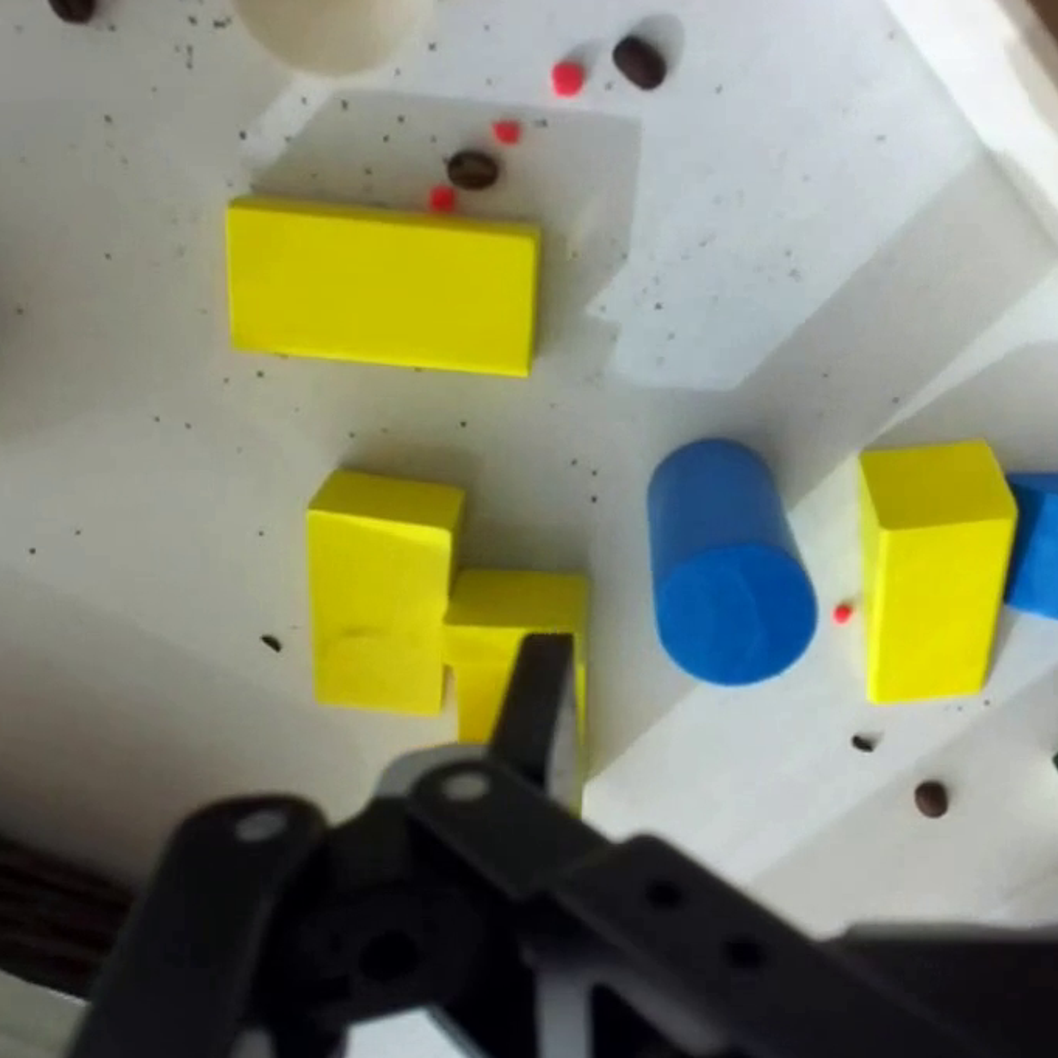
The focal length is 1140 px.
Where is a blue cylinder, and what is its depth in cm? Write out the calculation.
Location: (736, 591)
Endpoints: (653, 586), (792, 540)
Apparent size = sqrt((792 - 653)**2 + (586 - 540)**2) = 146 px
True size ~ 2.6 cm
Depth = focal length * true size / apparent size = 1140 * 2.6 / 146 = 20.3 cm
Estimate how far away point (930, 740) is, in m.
0.285
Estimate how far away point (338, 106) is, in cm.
22.4
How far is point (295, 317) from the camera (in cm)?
22.5
